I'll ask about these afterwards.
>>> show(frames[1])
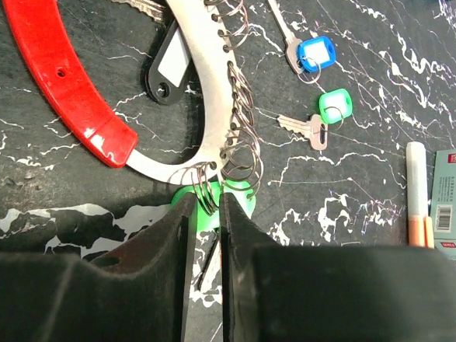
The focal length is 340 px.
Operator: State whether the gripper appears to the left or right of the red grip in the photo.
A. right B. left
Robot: A
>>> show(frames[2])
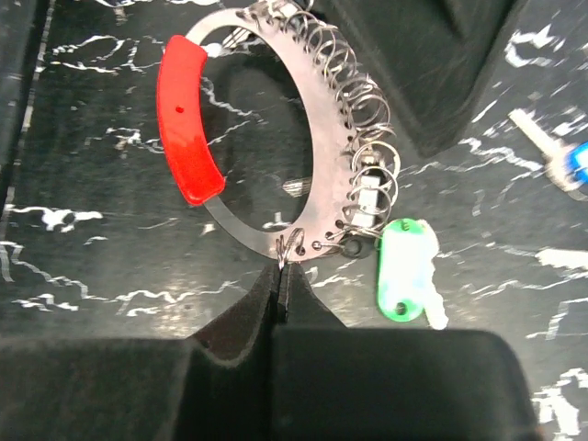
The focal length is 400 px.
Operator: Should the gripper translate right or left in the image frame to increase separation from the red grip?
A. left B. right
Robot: B
